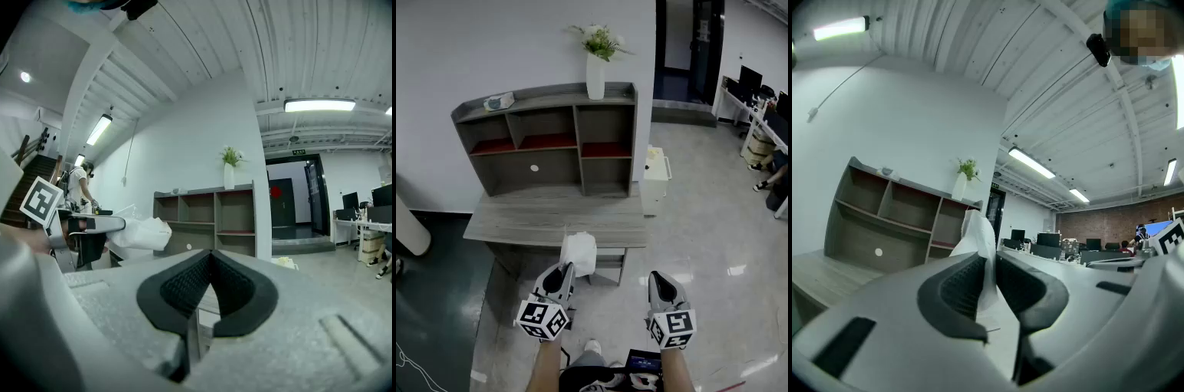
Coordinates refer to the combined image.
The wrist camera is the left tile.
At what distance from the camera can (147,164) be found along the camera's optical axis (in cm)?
143.2

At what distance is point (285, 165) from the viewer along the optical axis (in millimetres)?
3203

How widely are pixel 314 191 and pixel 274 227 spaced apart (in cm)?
173.2

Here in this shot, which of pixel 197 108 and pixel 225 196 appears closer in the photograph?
pixel 225 196

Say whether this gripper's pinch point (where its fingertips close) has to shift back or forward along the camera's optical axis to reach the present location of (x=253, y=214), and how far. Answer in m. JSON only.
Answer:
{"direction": "forward", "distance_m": 0.603}

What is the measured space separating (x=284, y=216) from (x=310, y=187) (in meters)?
1.317

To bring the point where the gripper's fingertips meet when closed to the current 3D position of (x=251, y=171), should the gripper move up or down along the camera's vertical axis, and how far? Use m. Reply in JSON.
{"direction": "up", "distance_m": 0.225}

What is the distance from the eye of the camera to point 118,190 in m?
1.828

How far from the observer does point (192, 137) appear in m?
1.087

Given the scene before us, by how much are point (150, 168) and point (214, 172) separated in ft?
2.836

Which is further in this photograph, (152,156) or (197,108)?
(152,156)

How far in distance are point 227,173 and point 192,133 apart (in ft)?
2.134

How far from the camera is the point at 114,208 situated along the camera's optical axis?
182.2cm

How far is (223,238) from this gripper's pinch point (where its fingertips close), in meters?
0.719

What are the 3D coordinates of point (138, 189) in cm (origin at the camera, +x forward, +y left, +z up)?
(145.6, 73.8, 8.2)

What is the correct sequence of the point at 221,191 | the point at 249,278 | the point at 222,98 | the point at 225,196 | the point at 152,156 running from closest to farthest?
the point at 249,278 → the point at 221,191 → the point at 225,196 → the point at 222,98 → the point at 152,156

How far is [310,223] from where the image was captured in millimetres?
2595

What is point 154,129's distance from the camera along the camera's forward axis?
1506mm

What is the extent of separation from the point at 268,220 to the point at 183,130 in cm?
119.2

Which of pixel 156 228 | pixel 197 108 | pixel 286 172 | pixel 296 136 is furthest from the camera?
pixel 286 172

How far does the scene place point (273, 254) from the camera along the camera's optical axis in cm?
225.9

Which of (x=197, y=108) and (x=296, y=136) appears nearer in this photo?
(x=197, y=108)

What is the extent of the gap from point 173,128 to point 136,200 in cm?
101.1

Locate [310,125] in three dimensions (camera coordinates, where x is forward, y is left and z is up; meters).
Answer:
(1.400, -2.244, 1.455)

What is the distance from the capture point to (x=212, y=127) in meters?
0.973

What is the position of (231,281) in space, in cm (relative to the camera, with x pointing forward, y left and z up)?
(7.3, -2.5, -6.5)

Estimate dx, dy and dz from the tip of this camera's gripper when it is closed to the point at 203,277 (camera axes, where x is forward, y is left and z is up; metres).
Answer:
(-0.013, 0.006, -0.023)
